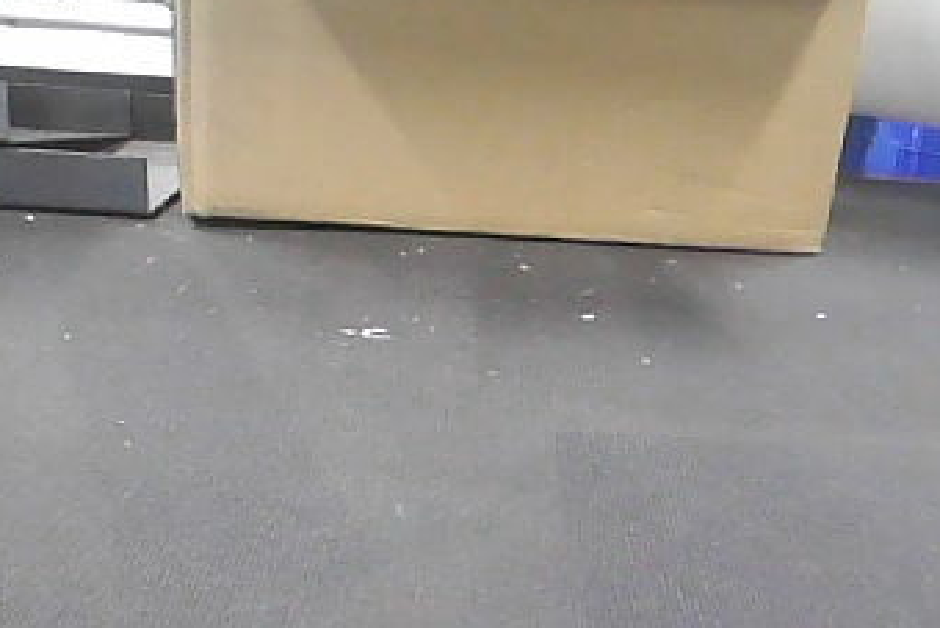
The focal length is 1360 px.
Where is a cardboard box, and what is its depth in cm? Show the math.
Location: (487, 56)
Edge pixels: (181, 65), (855, 65)
Apparent size = 855 - 181 = 674 px
Physical size ≈ 44.9 cm
Depth = focal length * physical size / apparent size = 1360 * 44.9 / 674 = 90.6 cm
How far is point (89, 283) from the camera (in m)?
0.771
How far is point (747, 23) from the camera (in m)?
0.911
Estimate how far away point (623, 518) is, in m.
0.523
